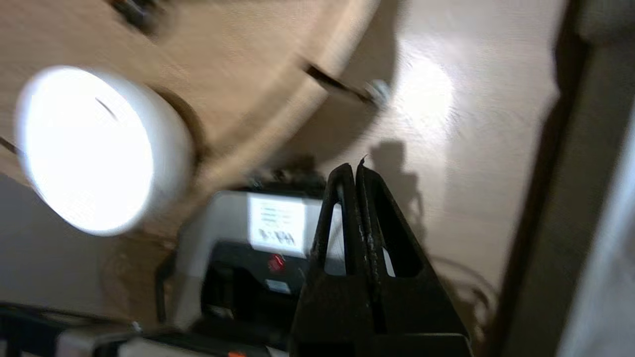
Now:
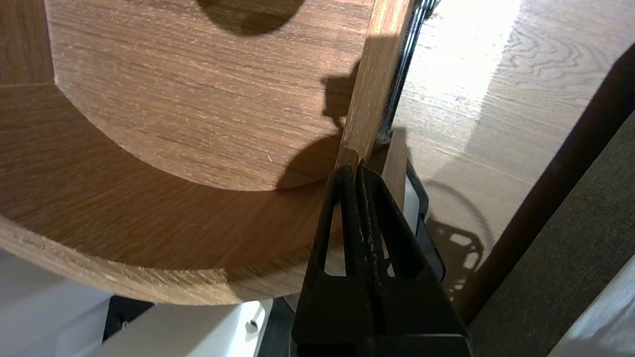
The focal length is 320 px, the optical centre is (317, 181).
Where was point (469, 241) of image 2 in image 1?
[474, 295]
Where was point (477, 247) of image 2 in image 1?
[481, 295]
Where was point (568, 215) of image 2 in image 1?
[538, 252]
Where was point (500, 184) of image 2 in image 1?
[482, 233]
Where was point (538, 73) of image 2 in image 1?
[480, 136]
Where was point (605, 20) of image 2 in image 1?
[516, 89]
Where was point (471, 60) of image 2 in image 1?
[423, 137]
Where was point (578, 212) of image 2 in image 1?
[543, 249]
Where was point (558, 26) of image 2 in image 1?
[483, 99]
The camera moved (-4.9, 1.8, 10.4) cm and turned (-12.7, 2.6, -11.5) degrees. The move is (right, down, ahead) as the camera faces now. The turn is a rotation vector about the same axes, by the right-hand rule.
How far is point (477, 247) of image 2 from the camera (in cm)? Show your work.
Match in image 1: (481, 295)
Lens distortion: small
With the camera's turn undone = (481, 295) rotated by (12.7, -2.6, 11.5) degrees = (437, 245)
Disparity in x = 437 − 477 = -40 px
Pixels from centre = 437 − 317 = 120 px
Depth = (focal length × move right − pixels from centre × move ahead) / disparity = (320 × (-4.9) − 120 × 10.4) / (-40) = (-1568 − 1248) / (-40) = -2816 / (-40) = 70.4 cm
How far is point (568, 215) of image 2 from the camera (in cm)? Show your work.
Match in image 1: (538, 252)
Lens distortion: small
With the camera's turn undone = (538, 252) rotated by (12.7, -2.6, 11.5) degrees = (499, 218)
Disparity in x = 499 − 568 = -69 px
Pixels from centre = 499 − 317 = 182 px
Depth = (focal length × move right − pixels from centre × move ahead) / disparity = (320 × (-4.9) − 182 × 10.4) / (-69) = (-1568 − 1892.8) / (-69) = -3460.8 / (-69) = 50.2 cm
